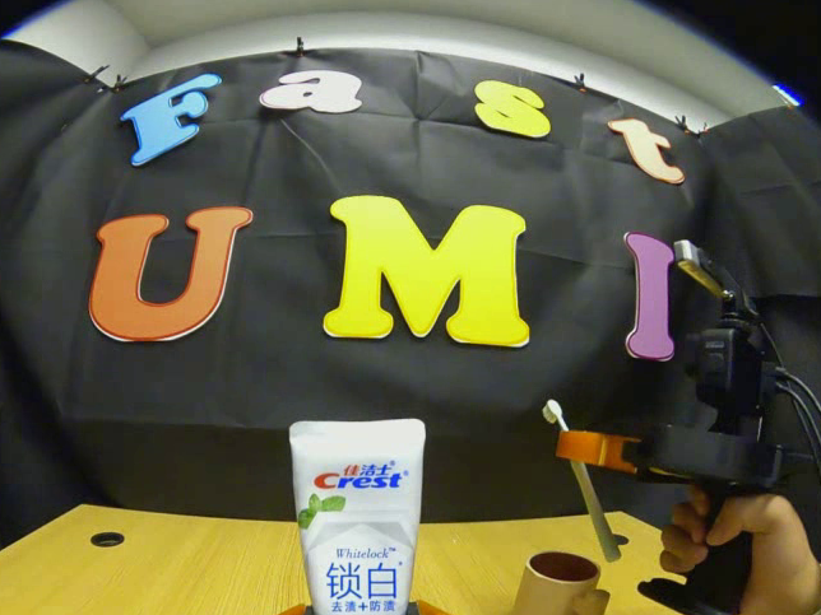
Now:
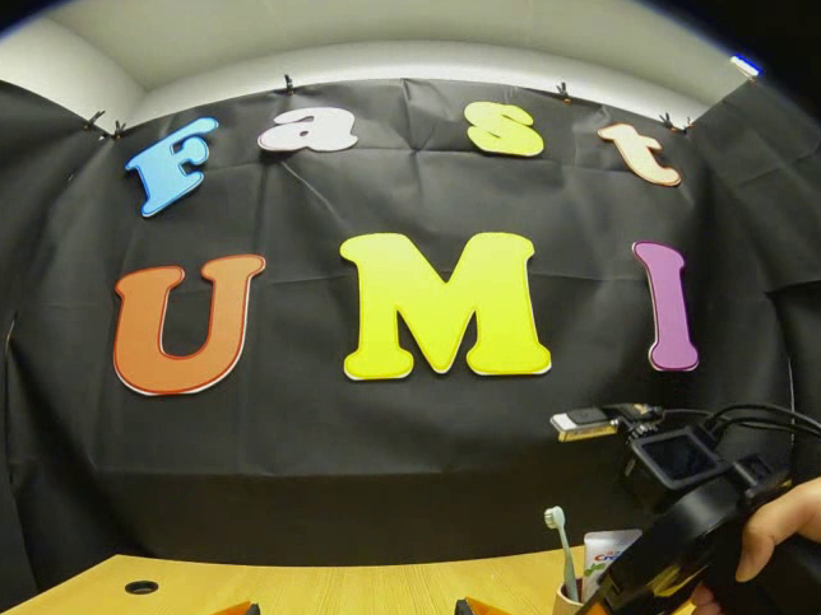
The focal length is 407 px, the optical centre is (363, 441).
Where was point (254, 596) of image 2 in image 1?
[221, 550]
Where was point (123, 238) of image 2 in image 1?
[109, 186]
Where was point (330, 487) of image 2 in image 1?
hidden
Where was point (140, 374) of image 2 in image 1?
[115, 320]
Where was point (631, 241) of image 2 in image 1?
[624, 230]
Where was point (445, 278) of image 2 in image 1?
[433, 245]
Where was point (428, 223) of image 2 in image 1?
[423, 191]
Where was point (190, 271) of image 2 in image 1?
[175, 220]
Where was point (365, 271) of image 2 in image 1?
[353, 231]
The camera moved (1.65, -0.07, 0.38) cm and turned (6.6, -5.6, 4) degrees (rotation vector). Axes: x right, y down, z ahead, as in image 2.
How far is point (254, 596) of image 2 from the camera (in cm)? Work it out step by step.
In image 1: (221, 550)
Lens distortion: too large to triangulate
Depth by eye ≈ 50.2 cm
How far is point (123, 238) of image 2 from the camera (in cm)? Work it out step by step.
In image 1: (109, 186)
Lens distortion: too large to triangulate
Depth by eye ≈ 61.0 cm
